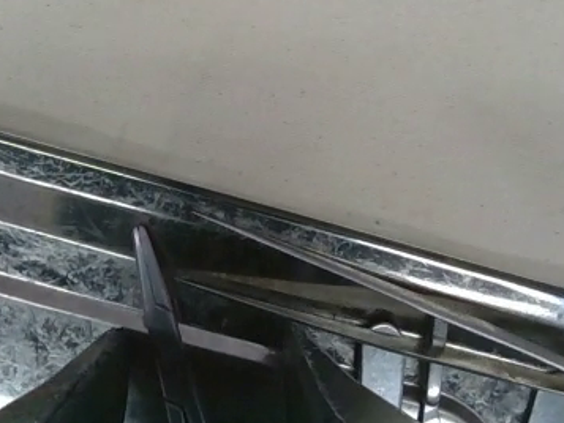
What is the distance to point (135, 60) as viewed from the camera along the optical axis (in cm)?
14.8

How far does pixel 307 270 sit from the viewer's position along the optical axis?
0.149 m

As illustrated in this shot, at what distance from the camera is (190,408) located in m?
0.151

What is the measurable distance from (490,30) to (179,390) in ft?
0.381

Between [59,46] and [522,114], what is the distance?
114 mm

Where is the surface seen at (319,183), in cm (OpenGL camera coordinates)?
(0.9, 0.7, -15.2)

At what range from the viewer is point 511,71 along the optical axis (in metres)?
0.154

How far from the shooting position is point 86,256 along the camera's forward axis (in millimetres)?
149

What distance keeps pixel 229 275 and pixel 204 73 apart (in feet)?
0.162

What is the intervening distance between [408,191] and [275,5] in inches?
2.18

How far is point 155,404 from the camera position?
0.151m

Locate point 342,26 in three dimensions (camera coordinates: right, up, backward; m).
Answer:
(0.014, 0.045, -0.151)

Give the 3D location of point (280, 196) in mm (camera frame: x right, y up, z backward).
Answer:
(-1, 4, -151)

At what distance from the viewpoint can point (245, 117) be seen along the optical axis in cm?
15.0

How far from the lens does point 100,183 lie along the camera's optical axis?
0.146m

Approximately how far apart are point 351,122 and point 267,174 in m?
0.024

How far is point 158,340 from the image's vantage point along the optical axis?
0.488ft

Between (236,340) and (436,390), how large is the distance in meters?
0.051
